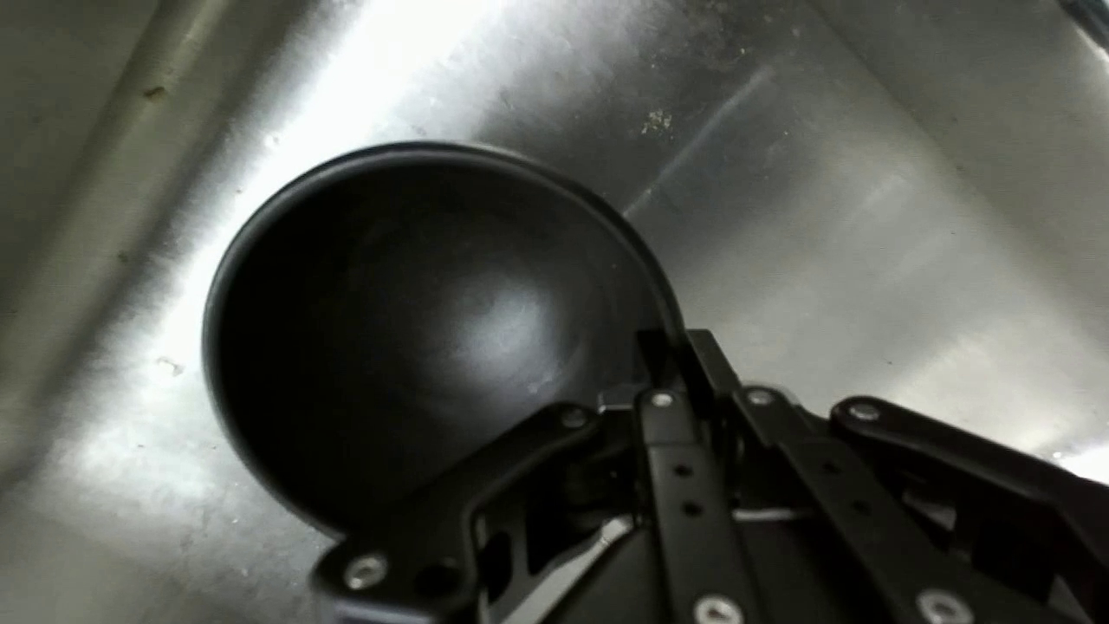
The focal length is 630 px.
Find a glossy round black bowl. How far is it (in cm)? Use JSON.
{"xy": [440, 289], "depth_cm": 20.9}
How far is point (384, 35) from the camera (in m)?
0.219
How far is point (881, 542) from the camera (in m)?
0.079
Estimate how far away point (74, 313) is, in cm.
25.5
